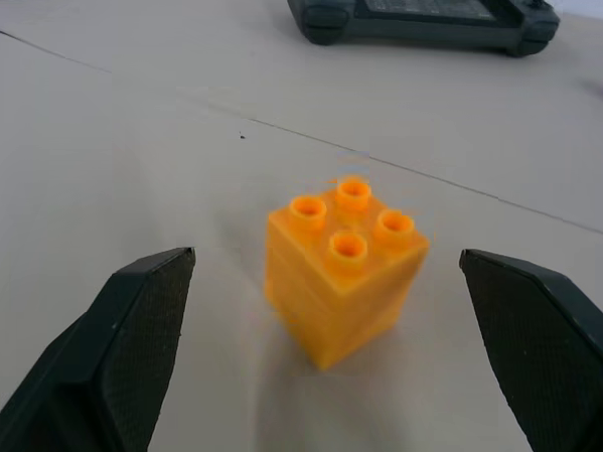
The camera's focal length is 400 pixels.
**How far into the scene is point (449, 191), counting from the camera, in inches? A rough figure will do.**
7

**How far does point (192, 262) lie from the point of view of this shot, in inches? A rough figure will do.**
4

**Measure how far the game controller at (426, 12) and point (7, 44) are from each other. [inches] A rough figure will do.**
12

**Need to know the nearer one: the orange cube at (340, 269) or the game controller at (426, 12).**
orange cube

